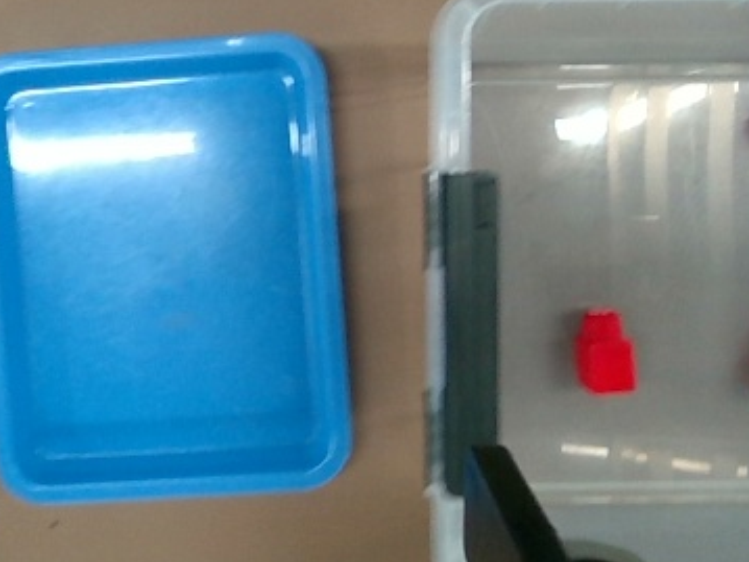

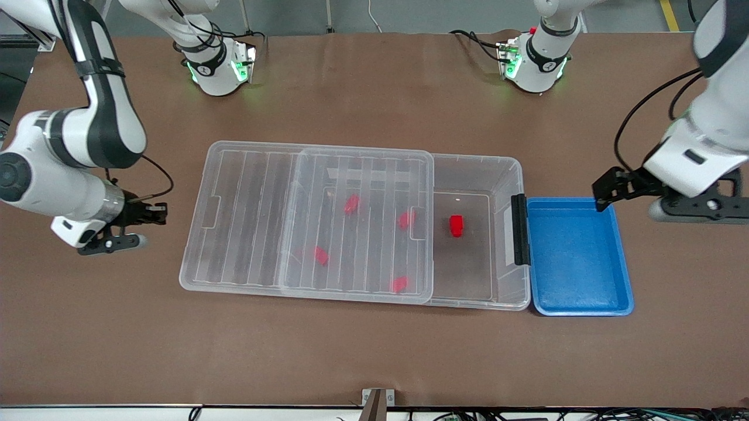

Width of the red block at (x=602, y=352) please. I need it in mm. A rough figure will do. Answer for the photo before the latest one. about 40 millimetres
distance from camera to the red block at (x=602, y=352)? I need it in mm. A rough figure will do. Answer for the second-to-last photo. about 572 millimetres
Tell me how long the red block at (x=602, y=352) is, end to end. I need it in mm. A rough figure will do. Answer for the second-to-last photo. about 60 millimetres
